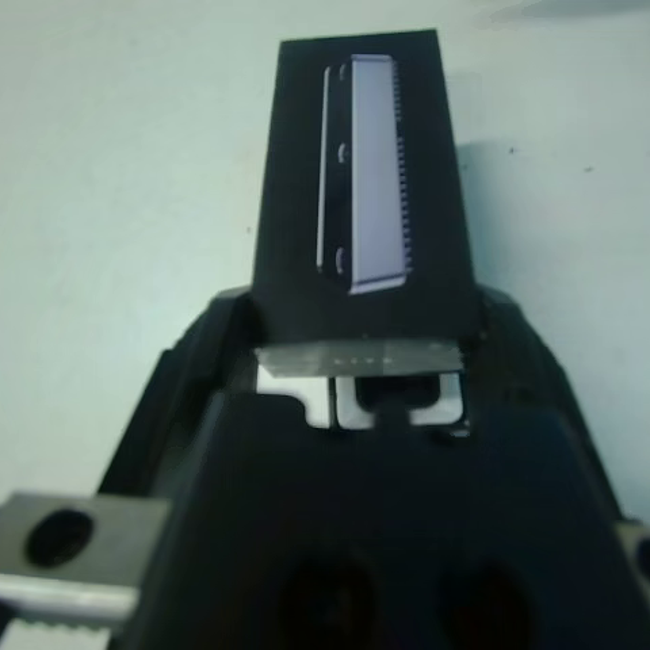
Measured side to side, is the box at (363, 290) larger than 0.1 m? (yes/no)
no
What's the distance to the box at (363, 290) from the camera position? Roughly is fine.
0.10 m
